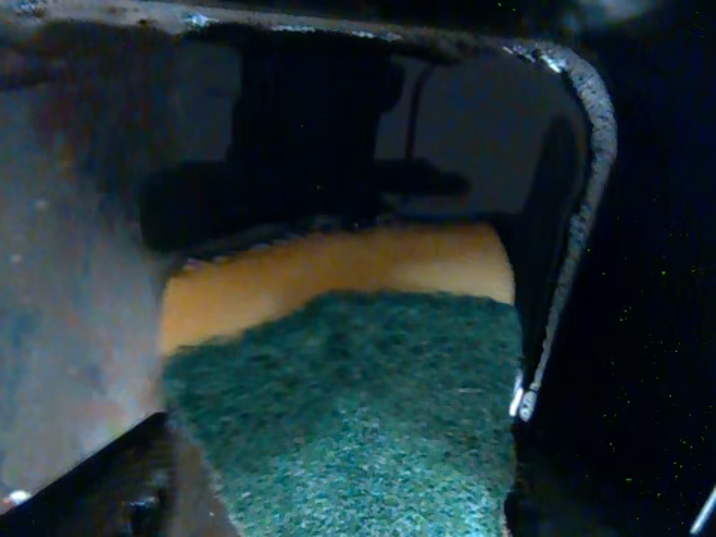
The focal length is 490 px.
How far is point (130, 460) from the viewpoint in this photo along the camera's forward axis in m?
0.07

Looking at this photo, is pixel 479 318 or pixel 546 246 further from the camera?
pixel 546 246

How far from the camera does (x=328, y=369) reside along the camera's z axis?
6.7 cm

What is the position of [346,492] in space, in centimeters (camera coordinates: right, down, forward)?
(-0.2, 3.5, 7.5)

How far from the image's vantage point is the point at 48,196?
0.08 meters

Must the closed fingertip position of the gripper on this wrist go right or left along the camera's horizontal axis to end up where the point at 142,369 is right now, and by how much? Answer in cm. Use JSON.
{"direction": "left", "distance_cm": 3.8}

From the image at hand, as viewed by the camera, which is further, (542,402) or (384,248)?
(542,402)

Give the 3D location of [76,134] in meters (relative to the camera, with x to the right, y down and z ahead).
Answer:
(-0.046, -0.022, 0.076)

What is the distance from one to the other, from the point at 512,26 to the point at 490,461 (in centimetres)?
6.6

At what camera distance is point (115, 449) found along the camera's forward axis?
0.241ft

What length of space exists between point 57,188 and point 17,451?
0.204ft

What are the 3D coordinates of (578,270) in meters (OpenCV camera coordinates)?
(0.041, 0.000, 0.092)

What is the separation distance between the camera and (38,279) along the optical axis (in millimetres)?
86

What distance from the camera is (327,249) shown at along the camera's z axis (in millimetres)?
75

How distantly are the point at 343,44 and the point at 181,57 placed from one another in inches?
0.98

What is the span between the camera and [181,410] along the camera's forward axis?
0.06 m

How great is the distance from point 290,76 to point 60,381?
7.5 centimetres

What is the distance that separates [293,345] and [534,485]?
0.05 meters

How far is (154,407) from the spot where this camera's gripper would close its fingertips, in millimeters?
38

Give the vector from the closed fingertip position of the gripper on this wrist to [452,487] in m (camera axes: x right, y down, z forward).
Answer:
(0.020, 0.000, -0.018)

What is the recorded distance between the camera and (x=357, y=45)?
7.4cm

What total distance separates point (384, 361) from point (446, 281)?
0.046 feet

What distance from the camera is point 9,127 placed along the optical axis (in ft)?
0.24

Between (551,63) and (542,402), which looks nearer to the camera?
(551,63)

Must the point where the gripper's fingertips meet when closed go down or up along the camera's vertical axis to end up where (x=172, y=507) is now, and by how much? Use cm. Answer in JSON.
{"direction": "down", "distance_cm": 2.2}
